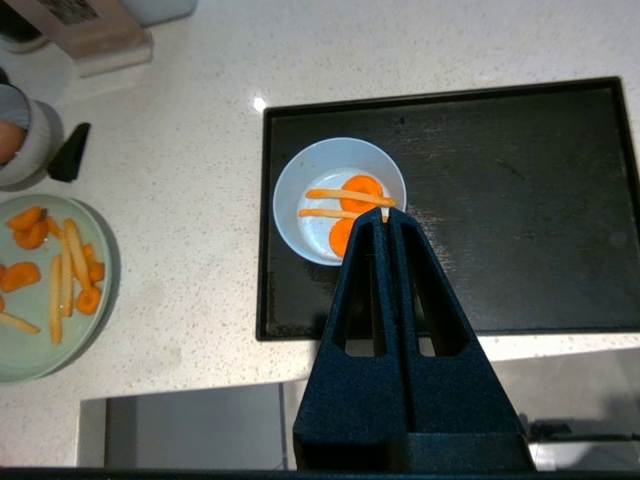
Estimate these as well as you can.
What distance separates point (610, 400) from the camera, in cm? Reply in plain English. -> Point (610, 400) lies at roughly 97.5 centimeters from the camera.
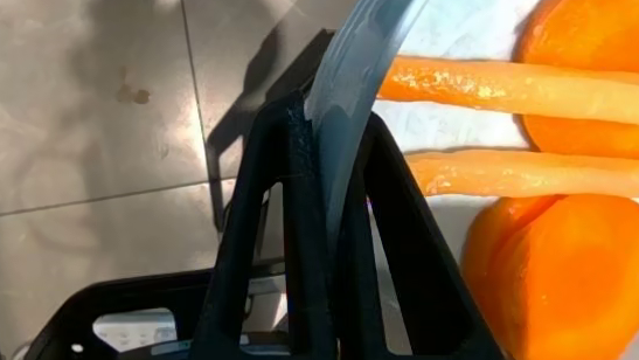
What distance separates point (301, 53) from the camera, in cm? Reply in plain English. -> Point (301, 53) lies at roughly 113.4 centimeters from the camera.
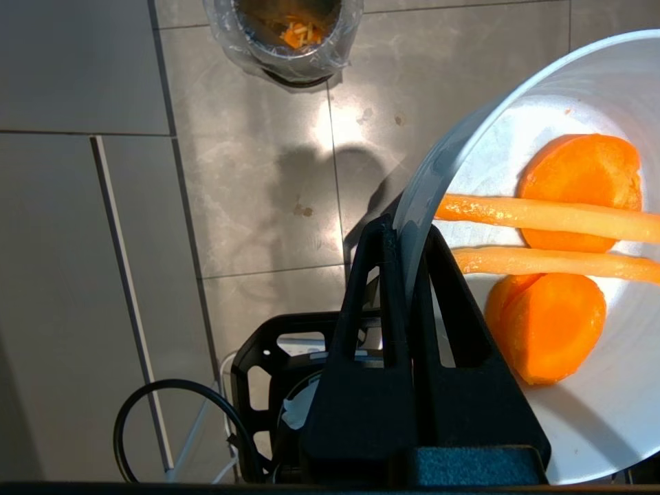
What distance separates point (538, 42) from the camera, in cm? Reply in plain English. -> Point (538, 42) lies at roughly 104.3 centimeters from the camera.
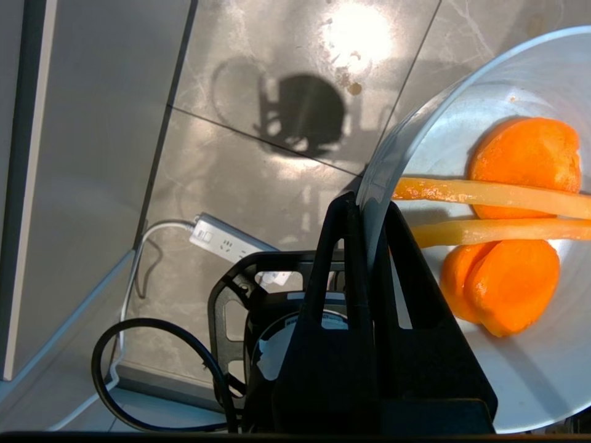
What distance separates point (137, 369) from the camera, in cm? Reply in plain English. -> Point (137, 369) lies at roughly 95.4 centimeters from the camera.
